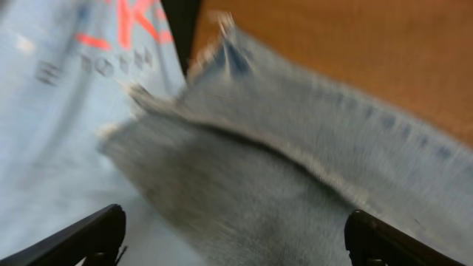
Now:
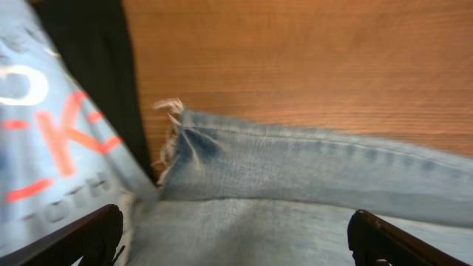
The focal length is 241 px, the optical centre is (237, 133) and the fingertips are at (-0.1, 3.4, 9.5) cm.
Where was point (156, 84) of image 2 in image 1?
[219, 6]
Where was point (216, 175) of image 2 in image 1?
[238, 89]
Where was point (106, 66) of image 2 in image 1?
out of view
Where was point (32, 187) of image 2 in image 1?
[95, 40]
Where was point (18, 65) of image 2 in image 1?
out of view
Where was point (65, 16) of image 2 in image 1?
out of view
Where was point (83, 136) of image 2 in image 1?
[146, 22]
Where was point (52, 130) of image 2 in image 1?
[125, 10]
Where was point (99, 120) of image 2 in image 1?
[162, 16]
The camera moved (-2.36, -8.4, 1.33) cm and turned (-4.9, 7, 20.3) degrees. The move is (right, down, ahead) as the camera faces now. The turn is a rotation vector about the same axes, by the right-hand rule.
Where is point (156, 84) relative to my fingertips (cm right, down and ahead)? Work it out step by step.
Match in image 1: (219, 6)
Lens distortion: small
With the camera's turn undone = (219, 6) rotated by (4.9, -7, -20.3) degrees = (137, -4)
Parallax in y = -4 - 84 = -88 px
Pixels from centre = -4 - 133 = -137 px
Depth = (focal length * move down - pixels from centre * move ahead) / parallax = (241 * (-8.4) - (-137) * 1.33) / (-88) = (-2024.4 - (-182.21)) / (-88) = -1842.19 / (-88) = 20.9 cm
Right of the camera = (x - centre x) * depth / focal length = (156 - 237) * 20.9 / 241 = -7.0 cm
Down from the camera = (y - centre y) * depth / focal length = (84 - 133) * 20.9 / 241 = -4.2 cm
Offset = (right, down, depth) - fingertips = (-7.0, -4.2, 20.9) - (-0.1, 3.4, 9.5) = (-6.9, -7.6, 11.4) cm
Would the fingertips close on that exact spot? no
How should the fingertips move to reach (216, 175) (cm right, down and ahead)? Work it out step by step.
Match in image 1: (238, 89)
Lens distortion: small
With the camera's turn undone = (238, 89) rotated by (4.9, -7, -20.3) degrees = (189, 75)
Parallax in y = 75 - 175 = -100 px
Pixels from centre = 75 - 133 = -58 px
Depth = (focal length * move down - pixels from centre * move ahead) / parallax = (241 * (-8.4) - (-58) * 1.33) / (-100) = (-2024.4 - (-77.14)) / (-100) = -1947.26 / (-100) = 19.5 cm
Right of the camera = (x - centre x) * depth / focal length = (216 - 237) * 19.5 / 241 = -1.7 cm
Down from the camera = (y - centre y) * depth / focal length = (175 - 133) * 19.5 / 241 = 3.4 cm
Offset = (right, down, depth) - fingertips = (-1.7, 3.4, 19.5) - (-0.1, 3.4, 9.5) = (-1.6, 0.0, 10.0) cm
Would the fingertips close on that exact spot? no
